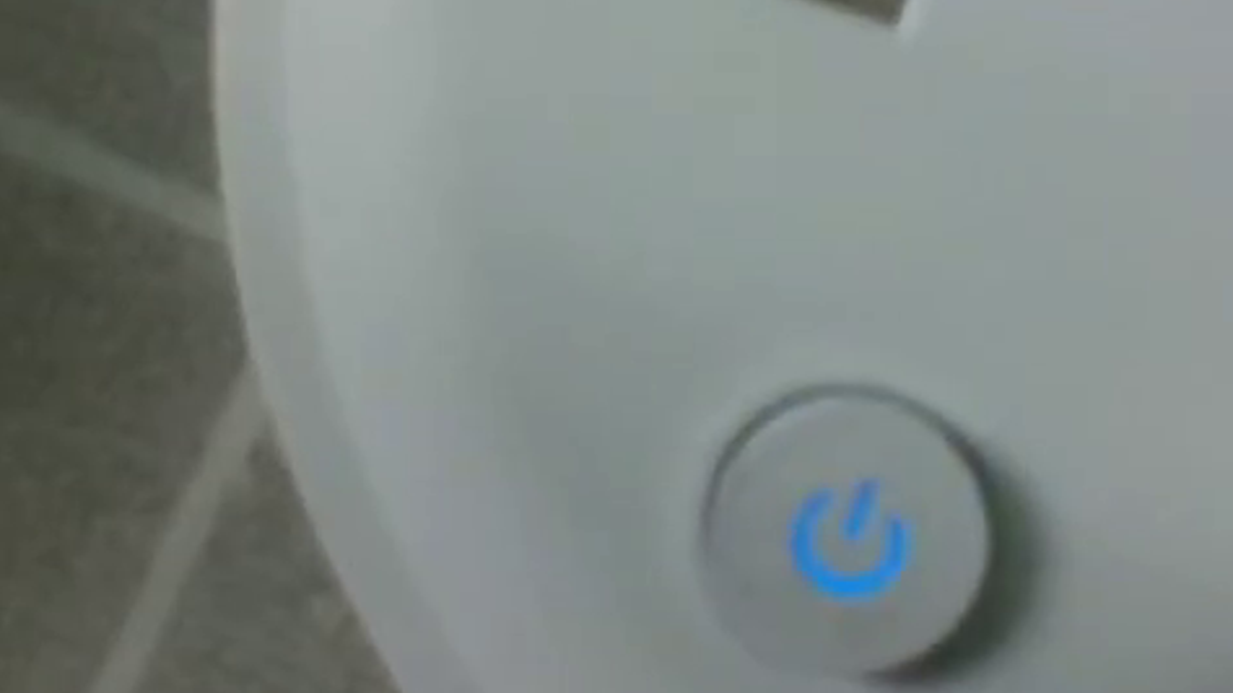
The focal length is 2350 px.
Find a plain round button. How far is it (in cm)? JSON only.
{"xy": [842, 538], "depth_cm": 12.5}
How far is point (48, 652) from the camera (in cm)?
16.2
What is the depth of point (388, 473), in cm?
13.1
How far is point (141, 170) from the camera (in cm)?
15.8
